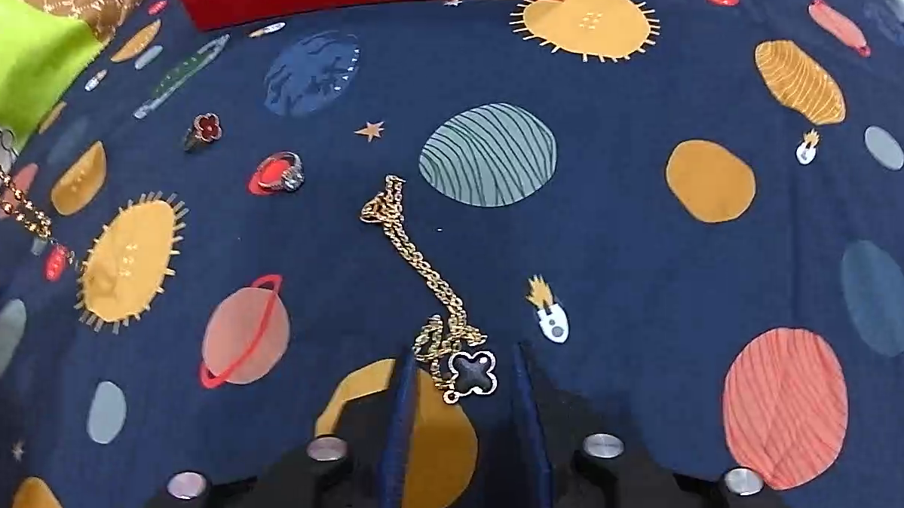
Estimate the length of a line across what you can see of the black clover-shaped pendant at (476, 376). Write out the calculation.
Physical size: about 1.3 cm
Endpoints: (450, 378), (495, 376)
Apparent size = sqrt((495 - 450)^2 + (378 - 376)^2) = 45 px
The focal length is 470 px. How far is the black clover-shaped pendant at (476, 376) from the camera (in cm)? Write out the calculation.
Distance = focal length * physical size / apparent size = 470 * 1.3 / 45 = 13.6 cm
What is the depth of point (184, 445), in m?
0.124
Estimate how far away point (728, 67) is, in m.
0.174
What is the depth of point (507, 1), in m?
0.213
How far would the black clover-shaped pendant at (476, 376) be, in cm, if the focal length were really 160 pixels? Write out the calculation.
Distance = focal length * physical size / apparent size = 160 * 1.3 / 45 = 4.6 cm
